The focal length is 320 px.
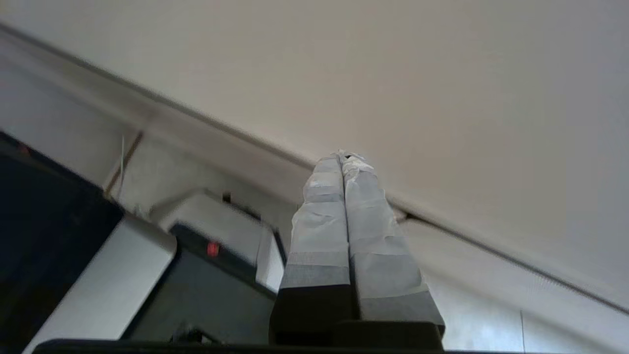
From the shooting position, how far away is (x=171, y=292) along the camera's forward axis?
24.6 centimetres

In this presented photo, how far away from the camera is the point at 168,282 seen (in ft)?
0.81

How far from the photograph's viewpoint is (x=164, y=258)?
0.821ft
